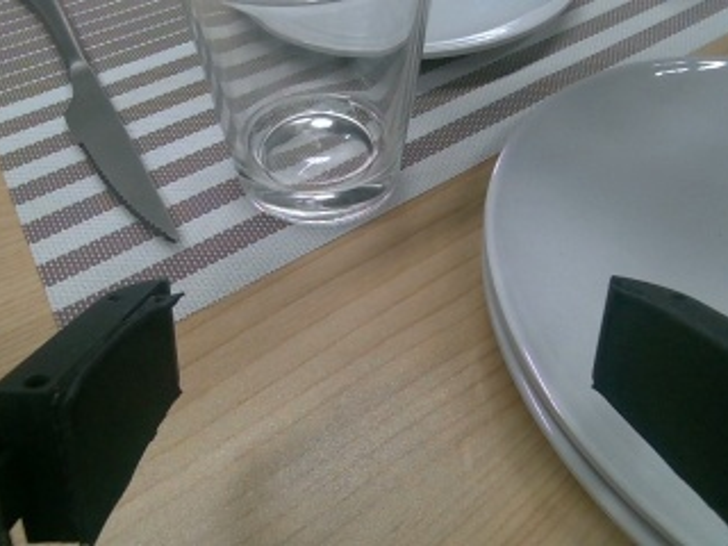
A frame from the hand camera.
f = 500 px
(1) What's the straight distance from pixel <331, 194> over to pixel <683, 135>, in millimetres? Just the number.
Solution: 141
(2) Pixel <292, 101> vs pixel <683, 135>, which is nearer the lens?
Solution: pixel <292, 101>
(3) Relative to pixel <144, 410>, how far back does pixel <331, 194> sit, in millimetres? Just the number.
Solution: 90
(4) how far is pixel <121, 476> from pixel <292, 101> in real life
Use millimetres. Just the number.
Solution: 101
